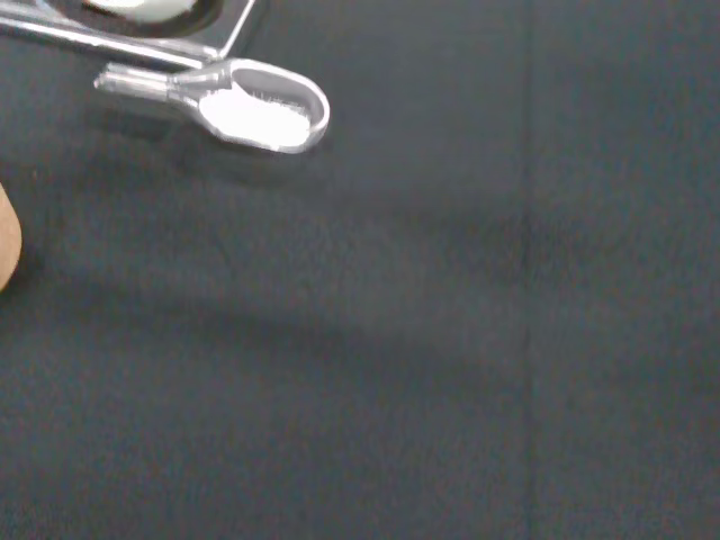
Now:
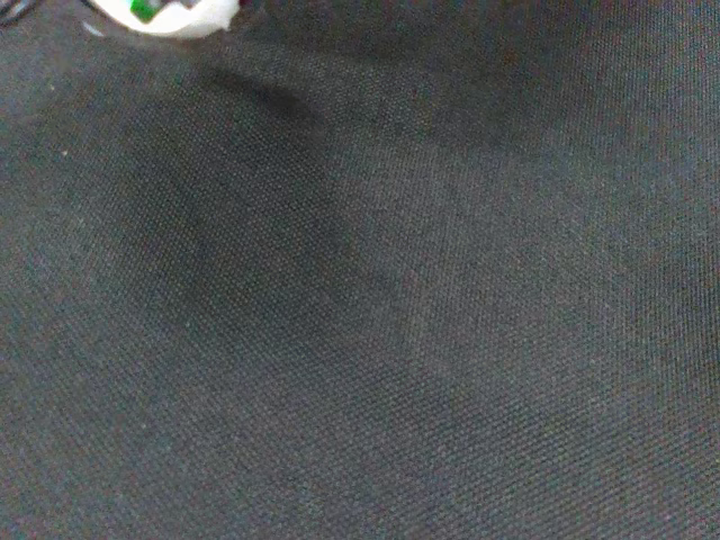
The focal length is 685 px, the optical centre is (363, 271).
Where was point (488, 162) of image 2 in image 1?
[349, 234]
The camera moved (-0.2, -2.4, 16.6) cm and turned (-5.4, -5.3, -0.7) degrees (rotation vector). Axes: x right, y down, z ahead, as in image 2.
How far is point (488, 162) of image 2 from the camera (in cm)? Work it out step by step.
Same point in image 1: (349, 234)
Lens distortion: small
With the camera's turn undone = (349, 234) rotated by (5.4, 5.3, 0.7) degrees = (414, 169)
Shift in x = 414 - 488 = -74 px
Pixels from centre = 414 - 363 = 51 px
Depth = (focal length × move right - pixels from centre × move ahead) / shift = (685 × (-0.2) - 51 × 16.6) / (-74) = (-137 - 846.6) / (-74) = -983.6 / (-74) = 13.3 cm
